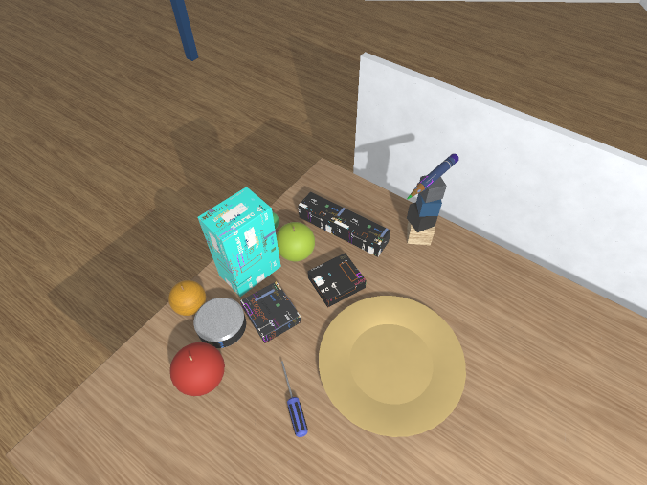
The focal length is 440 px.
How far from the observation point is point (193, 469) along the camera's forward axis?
643mm

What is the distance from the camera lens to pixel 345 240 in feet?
2.935

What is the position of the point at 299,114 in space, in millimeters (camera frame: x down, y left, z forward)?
(-672, 128, 2309)

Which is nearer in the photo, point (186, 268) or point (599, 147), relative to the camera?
point (599, 147)

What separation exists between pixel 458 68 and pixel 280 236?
2.202 meters

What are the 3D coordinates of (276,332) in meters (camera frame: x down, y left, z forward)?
(0.156, 0.082, 0.755)

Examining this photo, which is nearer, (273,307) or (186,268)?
(273,307)

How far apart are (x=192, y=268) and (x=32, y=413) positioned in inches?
26.76

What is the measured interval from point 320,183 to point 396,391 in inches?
19.49

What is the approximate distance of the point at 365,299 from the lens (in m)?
0.794

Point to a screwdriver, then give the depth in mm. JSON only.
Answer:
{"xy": [296, 412], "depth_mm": 670}

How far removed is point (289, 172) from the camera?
2.046 meters

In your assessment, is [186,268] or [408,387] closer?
[408,387]

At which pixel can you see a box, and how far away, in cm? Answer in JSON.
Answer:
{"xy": [241, 240], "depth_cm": 71.6}

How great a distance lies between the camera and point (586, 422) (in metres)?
0.671

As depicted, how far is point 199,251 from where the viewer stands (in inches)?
69.98

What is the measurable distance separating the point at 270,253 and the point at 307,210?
14.3 centimetres

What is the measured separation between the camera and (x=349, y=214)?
0.885 metres

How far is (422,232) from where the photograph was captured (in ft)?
2.811

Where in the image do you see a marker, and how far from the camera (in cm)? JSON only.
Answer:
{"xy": [435, 174], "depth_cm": 75.9}
